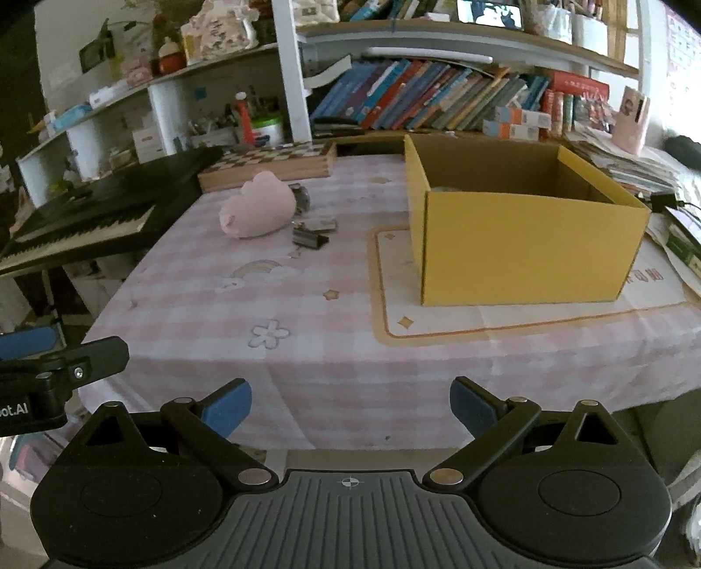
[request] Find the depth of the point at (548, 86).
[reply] roughly 24.0 in
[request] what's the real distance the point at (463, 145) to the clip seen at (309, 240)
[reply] roughly 9.5 in
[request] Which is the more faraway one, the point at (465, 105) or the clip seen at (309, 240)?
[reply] the point at (465, 105)
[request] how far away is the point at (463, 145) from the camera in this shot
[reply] roughly 15.0 in
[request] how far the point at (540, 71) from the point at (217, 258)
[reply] roughly 36.8 in
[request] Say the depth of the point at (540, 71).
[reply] roughly 24.5 in
